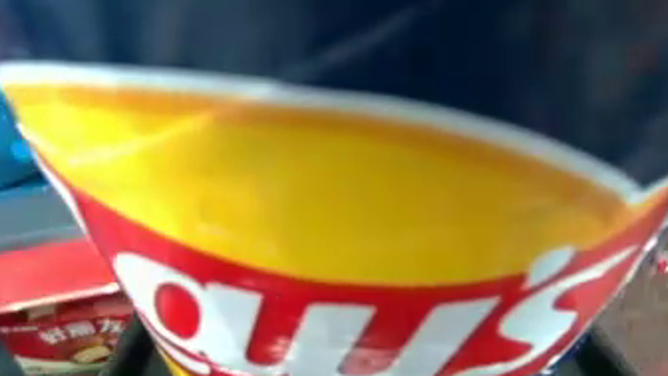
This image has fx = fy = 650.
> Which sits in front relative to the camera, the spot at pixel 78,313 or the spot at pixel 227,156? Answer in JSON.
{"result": "spot at pixel 227,156"}
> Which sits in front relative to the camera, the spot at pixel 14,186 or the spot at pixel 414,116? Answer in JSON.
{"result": "spot at pixel 414,116"}
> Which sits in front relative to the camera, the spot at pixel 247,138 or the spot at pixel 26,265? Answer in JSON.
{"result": "spot at pixel 247,138"}
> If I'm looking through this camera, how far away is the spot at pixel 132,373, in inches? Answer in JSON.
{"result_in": 3.5}
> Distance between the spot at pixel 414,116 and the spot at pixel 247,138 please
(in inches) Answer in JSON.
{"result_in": 0.4}
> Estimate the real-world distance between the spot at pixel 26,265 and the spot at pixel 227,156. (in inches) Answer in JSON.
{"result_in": 15.9}
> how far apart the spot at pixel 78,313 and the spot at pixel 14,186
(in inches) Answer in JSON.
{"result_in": 10.0}
